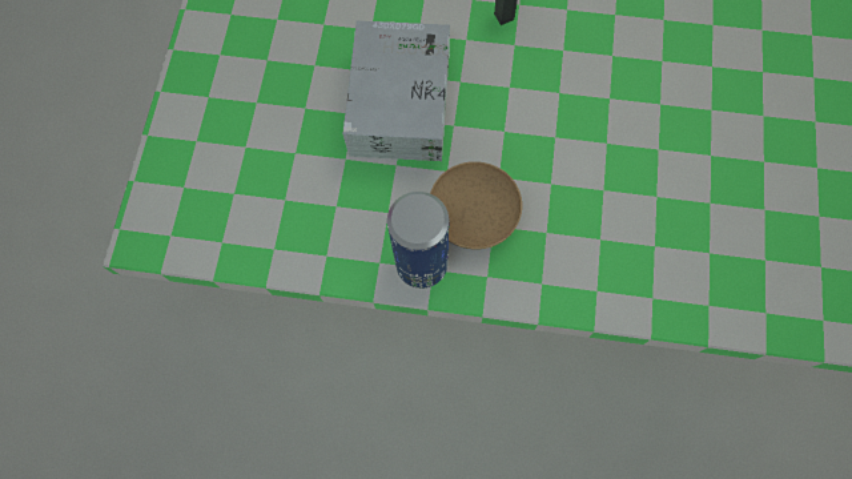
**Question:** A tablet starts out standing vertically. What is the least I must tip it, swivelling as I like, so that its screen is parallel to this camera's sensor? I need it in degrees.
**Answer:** 71°

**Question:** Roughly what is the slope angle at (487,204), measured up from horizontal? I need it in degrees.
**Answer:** 0°

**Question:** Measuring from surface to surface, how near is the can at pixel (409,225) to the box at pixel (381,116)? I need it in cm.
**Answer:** 9.0 cm

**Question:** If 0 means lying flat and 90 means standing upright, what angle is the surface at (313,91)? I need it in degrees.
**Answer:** 0°

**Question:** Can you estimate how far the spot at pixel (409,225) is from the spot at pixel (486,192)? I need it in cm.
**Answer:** 17.1 cm

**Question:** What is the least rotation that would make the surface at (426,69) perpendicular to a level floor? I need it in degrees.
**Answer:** 90°

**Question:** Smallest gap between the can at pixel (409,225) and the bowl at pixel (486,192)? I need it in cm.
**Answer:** 0.4 cm

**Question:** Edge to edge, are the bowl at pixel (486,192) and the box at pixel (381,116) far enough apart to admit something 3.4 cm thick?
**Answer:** No

